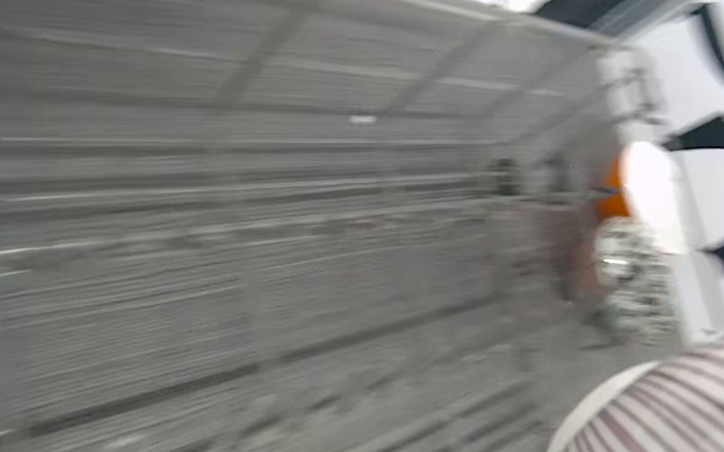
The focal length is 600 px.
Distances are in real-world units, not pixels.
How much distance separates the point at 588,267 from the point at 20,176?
1.494 feet

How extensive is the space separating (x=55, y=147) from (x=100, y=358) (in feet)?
0.337

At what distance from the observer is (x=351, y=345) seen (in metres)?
0.395

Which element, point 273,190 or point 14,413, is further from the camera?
point 273,190

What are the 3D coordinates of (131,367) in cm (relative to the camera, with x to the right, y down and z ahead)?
(-11.0, 6.7, 32.4)

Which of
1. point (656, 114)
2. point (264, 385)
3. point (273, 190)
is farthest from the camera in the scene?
point (656, 114)

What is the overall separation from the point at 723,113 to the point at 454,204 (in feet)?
1.321

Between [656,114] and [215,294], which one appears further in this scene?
[656,114]

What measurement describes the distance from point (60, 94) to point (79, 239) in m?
0.074

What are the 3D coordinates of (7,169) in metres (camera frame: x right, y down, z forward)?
(-0.162, -0.023, 0.326)

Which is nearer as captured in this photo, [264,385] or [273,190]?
[264,385]

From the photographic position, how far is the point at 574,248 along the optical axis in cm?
56.9

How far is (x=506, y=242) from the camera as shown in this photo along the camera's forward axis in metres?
0.512

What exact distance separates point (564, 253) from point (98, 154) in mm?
392

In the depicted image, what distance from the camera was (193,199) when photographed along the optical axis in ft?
1.218

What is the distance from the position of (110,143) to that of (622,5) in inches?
24.10

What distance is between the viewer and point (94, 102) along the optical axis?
1.184 ft

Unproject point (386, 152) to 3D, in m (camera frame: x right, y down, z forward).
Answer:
(0.023, -0.052, 0.469)

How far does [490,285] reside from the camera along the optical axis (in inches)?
19.04

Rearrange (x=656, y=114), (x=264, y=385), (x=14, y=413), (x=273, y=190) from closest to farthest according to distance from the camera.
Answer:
(x=14, y=413), (x=264, y=385), (x=273, y=190), (x=656, y=114)

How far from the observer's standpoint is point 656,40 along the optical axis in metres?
0.716

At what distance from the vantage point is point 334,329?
1.285ft

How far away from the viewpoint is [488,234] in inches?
19.80
